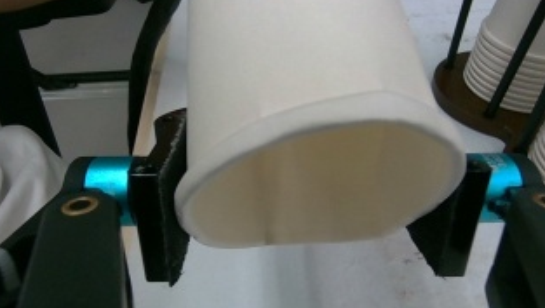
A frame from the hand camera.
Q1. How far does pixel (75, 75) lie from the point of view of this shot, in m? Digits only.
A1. 1.477

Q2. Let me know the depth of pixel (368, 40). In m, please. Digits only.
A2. 0.076

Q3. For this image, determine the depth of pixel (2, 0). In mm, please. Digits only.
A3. 293

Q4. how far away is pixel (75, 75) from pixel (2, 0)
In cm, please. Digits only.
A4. 132.7

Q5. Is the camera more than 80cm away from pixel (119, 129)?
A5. yes

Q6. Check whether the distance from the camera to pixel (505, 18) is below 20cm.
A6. no

